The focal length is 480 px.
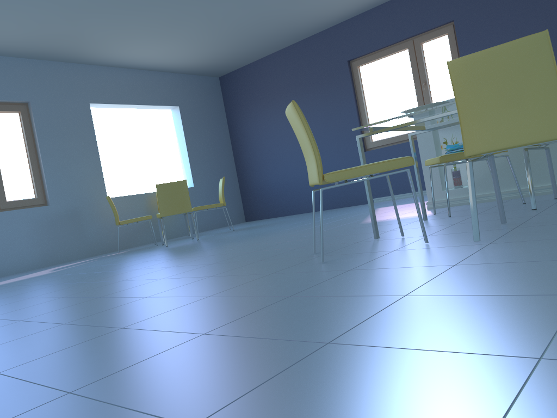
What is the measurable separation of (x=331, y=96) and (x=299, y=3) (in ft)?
4.95

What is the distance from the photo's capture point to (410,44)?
6026mm

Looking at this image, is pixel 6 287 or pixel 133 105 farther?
pixel 133 105

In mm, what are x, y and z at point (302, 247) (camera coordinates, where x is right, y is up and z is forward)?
(139, -223, 2763)

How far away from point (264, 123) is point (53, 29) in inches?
134

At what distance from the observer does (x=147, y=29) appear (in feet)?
18.3

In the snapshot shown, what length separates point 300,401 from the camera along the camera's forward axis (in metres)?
0.72

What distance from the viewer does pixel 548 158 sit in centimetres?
283

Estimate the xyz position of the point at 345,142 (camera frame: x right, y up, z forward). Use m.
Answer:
(0.94, 0.94, 6.77)

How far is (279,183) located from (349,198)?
4.22ft

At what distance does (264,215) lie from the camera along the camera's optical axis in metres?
7.94

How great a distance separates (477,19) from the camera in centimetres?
546

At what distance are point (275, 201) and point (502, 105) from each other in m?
6.06

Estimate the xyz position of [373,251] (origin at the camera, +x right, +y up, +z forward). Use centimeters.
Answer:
(42, -19, 211)

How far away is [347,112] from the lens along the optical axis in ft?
21.9

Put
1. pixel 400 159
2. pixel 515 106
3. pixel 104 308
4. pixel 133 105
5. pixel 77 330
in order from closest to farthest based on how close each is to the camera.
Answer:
pixel 77 330 < pixel 515 106 < pixel 104 308 < pixel 400 159 < pixel 133 105

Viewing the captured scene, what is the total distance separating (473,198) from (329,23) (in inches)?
208

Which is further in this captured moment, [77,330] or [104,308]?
[104,308]

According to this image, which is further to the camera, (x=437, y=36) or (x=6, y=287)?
(x=437, y=36)

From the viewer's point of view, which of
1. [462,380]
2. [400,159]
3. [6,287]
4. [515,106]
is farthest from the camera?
[6,287]

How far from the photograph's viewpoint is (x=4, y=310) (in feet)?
7.93

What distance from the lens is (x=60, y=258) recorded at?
5807 millimetres

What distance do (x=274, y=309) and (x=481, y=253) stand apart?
757mm
